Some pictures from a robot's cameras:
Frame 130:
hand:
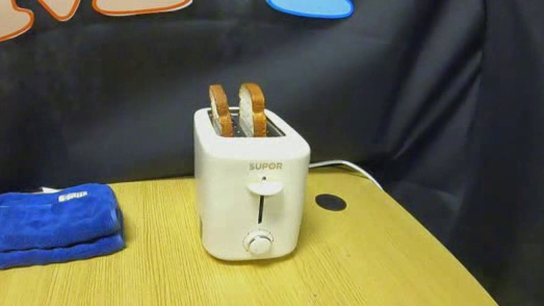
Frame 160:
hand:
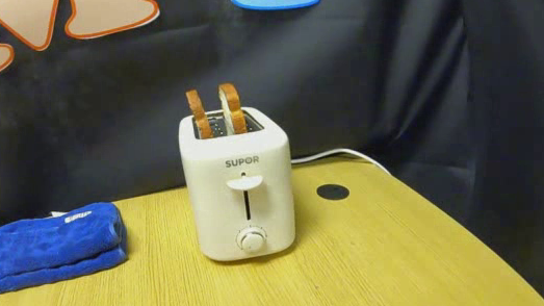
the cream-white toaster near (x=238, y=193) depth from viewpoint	14.4 inches.
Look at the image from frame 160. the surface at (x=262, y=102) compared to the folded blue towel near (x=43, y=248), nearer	The folded blue towel near (x=43, y=248).
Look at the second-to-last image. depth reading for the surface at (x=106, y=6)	17.8 inches.
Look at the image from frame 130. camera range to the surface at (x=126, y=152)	22.7 inches.
